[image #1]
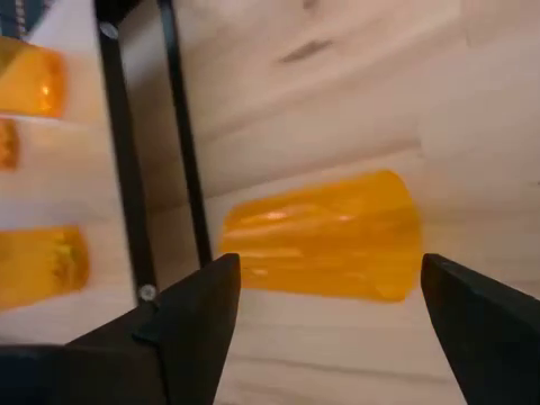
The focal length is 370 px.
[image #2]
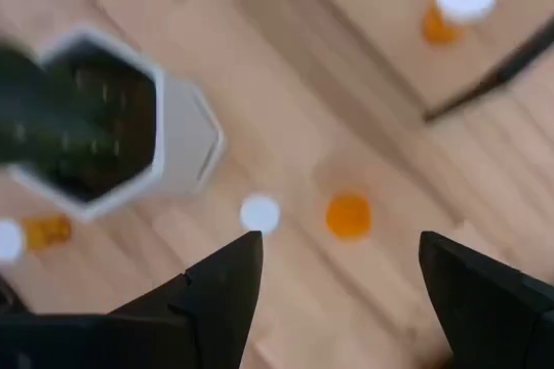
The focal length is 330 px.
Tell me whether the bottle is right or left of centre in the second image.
right
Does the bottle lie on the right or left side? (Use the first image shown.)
left
